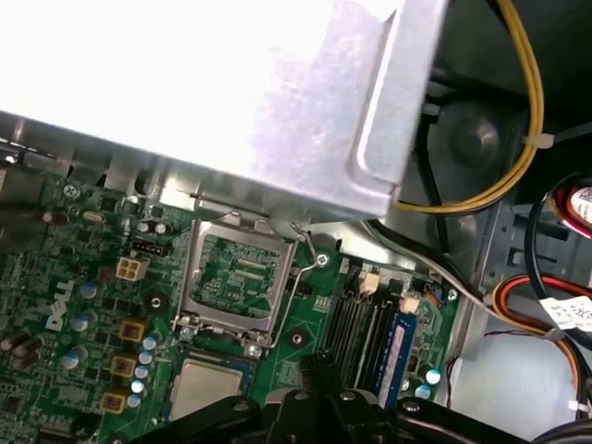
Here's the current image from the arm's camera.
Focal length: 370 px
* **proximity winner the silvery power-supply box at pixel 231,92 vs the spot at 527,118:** silvery power-supply box at pixel 231,92
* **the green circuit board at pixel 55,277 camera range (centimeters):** 18
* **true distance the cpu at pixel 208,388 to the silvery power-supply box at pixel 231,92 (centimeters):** 17
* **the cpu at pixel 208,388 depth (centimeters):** 18
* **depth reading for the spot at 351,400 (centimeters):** 10
